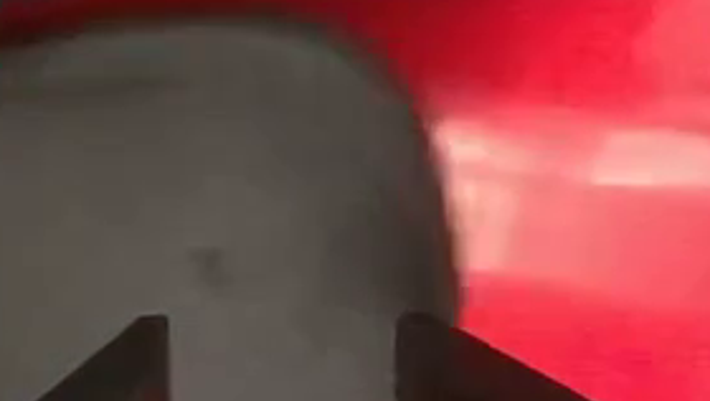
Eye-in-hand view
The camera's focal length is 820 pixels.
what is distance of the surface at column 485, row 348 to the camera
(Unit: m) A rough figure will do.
~0.10 meters.
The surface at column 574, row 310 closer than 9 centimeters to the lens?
No.
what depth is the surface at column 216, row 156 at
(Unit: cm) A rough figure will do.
~14 centimeters.
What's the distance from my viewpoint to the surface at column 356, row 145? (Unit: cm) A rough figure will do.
~14 centimeters.
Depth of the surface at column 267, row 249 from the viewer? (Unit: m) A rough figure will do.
~0.15 meters.
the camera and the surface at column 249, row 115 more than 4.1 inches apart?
Yes.
